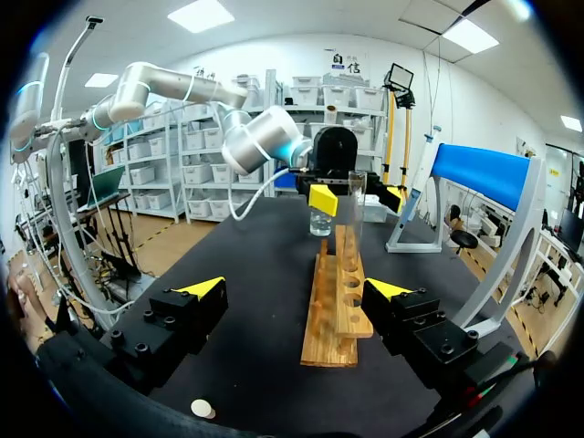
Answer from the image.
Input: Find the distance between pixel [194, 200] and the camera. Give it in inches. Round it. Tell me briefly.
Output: Along the camera's viewing axis, pixel [194, 200] is 91in out.
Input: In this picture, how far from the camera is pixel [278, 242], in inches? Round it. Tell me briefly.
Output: The camera is separated from pixel [278, 242] by 19in.
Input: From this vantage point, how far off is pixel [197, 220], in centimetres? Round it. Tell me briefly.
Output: Seen from the camera, pixel [197, 220] lies at a depth of 244cm.
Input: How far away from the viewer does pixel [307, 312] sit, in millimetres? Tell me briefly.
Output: The camera sees pixel [307, 312] at a depth of 267mm.
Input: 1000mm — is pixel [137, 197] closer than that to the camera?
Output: no
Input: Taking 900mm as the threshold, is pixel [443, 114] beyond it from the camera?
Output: yes
